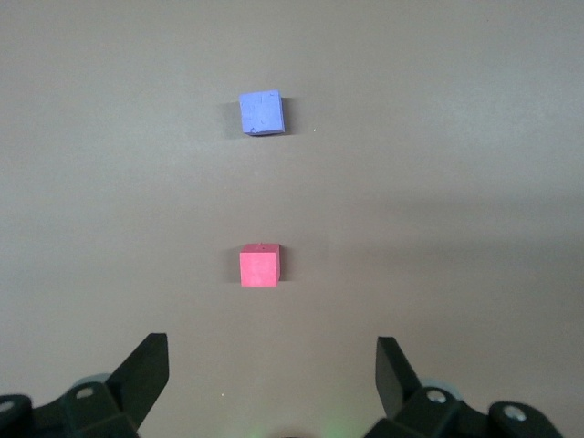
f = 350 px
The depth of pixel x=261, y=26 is 57.4 centimeters.
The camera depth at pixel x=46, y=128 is 61.5 centimeters.
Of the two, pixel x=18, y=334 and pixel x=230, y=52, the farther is pixel x=18, y=334.
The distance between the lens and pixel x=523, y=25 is 55.9 centimeters.
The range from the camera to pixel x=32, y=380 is 70.1 centimeters.
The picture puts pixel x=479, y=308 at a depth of 64.1 centimeters.
